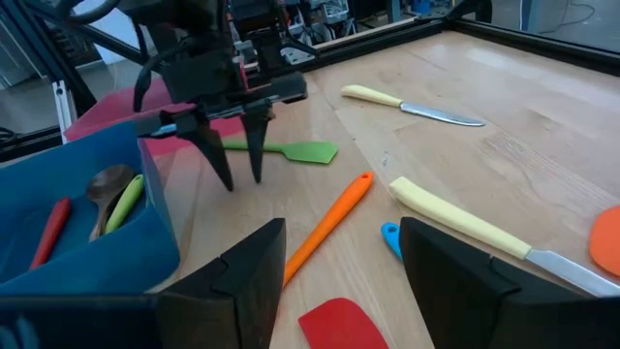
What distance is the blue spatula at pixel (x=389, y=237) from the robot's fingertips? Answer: ~0.135 meters
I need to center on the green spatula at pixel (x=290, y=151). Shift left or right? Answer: Left
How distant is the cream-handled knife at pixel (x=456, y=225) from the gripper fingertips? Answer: ~0.155 meters
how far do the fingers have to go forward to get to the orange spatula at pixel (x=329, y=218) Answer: ~0.138 meters
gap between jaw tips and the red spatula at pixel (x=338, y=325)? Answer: ~0.110 meters
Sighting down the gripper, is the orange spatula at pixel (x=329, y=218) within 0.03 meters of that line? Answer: No
